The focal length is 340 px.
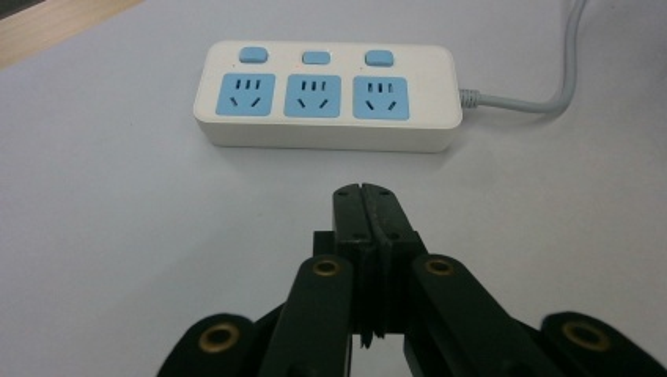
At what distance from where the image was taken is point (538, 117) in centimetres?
24.9

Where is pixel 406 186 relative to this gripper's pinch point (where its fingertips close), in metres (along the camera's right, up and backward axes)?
(0.038, 0.009, -0.109)

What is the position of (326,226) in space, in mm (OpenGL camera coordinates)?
(-4, -23, -210)

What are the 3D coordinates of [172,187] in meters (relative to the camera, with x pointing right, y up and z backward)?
(-0.104, 0.001, -0.220)

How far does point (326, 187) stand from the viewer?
221mm

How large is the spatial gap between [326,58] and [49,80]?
0.21 m

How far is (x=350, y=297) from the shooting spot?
2.57 inches

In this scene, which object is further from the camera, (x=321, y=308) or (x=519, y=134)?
(x=519, y=134)

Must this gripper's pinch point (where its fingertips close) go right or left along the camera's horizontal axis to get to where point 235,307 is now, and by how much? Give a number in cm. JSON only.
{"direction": "left", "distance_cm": 6.4}

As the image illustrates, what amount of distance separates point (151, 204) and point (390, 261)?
186mm

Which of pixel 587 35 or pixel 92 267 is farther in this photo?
pixel 587 35

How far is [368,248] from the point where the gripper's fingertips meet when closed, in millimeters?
32

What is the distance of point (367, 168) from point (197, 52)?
0.555 feet

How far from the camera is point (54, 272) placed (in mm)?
195

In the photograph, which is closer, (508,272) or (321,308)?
(321,308)

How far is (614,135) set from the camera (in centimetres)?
24.2

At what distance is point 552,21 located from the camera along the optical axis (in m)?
0.30

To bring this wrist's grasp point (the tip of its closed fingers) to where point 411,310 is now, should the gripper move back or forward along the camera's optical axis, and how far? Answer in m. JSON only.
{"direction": "back", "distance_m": 0.037}

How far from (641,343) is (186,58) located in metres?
0.35

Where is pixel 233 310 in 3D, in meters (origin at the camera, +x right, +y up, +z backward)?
(-0.055, -0.067, -0.187)

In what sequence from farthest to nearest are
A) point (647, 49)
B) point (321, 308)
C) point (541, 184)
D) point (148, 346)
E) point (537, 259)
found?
point (647, 49)
point (541, 184)
point (537, 259)
point (148, 346)
point (321, 308)

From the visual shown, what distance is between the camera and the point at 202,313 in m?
0.19

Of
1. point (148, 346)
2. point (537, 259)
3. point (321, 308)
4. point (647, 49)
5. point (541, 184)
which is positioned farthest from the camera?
point (647, 49)

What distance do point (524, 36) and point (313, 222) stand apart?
0.24 metres

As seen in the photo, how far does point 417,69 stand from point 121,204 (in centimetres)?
21.1

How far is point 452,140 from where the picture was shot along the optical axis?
22.4 centimetres

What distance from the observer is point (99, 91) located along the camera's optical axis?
0.833 ft
